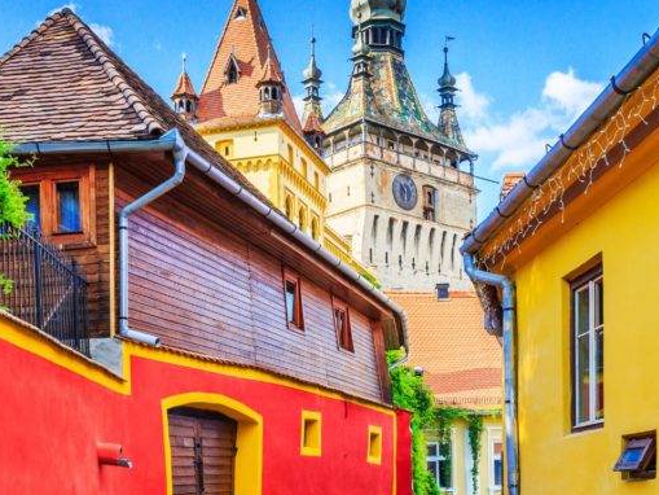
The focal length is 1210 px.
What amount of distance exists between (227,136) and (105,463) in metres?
58.2

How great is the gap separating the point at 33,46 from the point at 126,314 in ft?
16.3

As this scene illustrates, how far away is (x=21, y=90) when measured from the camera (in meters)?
13.9

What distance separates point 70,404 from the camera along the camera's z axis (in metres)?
9.05

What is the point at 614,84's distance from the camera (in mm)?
6283

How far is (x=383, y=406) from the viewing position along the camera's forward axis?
20.2 metres

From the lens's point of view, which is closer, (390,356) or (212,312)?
(212,312)

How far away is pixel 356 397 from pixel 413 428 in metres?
12.3

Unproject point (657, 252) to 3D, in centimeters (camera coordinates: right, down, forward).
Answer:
(181, 3, 666)

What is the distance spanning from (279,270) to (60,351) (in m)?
7.93

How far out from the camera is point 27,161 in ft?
39.6

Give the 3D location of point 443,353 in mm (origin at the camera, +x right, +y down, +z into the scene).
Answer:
(3970, 3674, 42264)

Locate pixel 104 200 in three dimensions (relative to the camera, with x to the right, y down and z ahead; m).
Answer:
(-2.22, -0.47, 12.02)

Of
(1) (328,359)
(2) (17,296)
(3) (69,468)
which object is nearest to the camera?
(3) (69,468)

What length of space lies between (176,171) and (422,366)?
30.8 metres

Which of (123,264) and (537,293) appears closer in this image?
(537,293)

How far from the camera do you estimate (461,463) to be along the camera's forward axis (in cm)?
4122

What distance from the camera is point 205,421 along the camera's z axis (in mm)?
13117

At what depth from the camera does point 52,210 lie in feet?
40.0

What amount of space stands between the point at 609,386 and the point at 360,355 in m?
14.2

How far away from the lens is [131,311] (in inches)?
470

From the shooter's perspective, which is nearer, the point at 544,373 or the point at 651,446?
the point at 651,446

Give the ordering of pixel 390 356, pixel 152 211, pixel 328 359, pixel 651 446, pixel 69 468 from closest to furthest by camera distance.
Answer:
pixel 651 446 < pixel 69 468 < pixel 152 211 < pixel 328 359 < pixel 390 356
